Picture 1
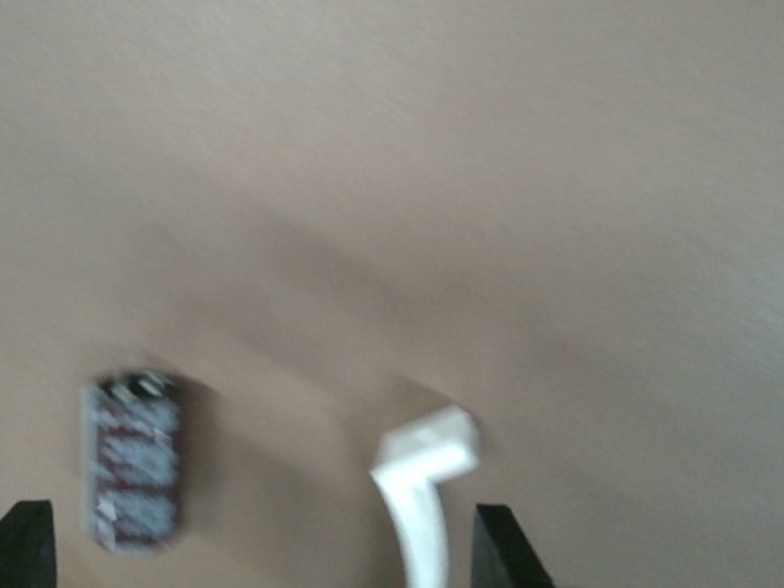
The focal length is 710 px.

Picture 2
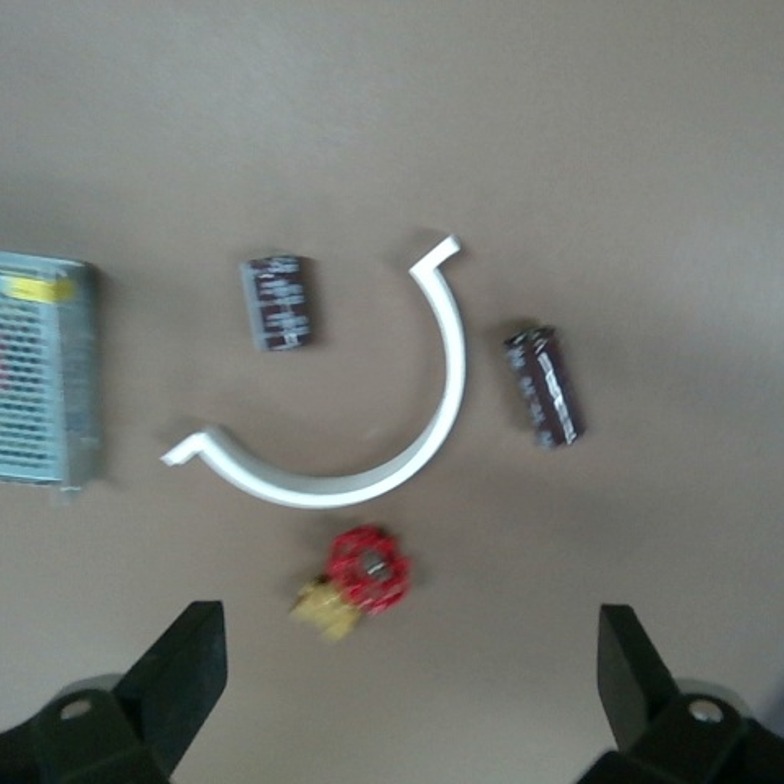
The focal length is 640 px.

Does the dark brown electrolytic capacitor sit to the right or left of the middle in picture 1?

left

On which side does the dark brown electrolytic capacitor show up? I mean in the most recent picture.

right

